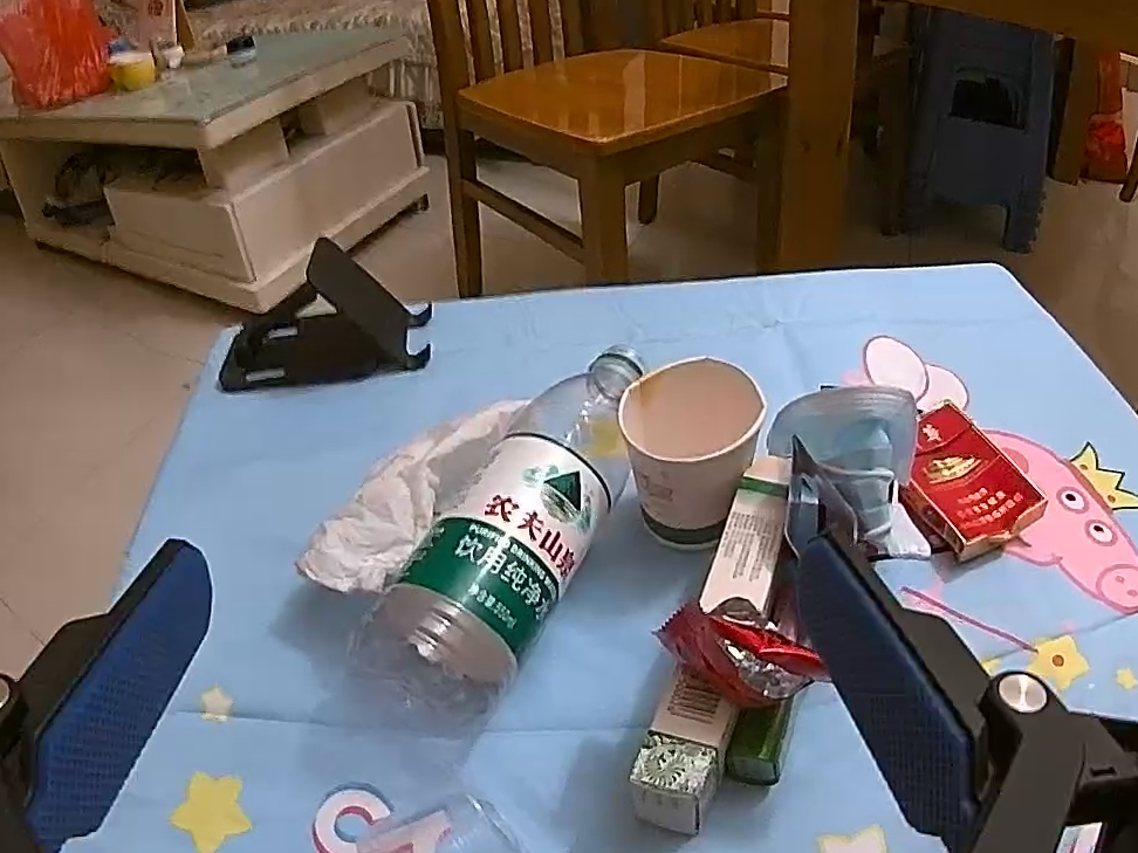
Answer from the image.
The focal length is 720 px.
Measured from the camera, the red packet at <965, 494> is 30.2 centimetres away.
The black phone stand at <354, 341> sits 48.0 centimetres from the camera.
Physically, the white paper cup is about 8.9 centimetres in length.
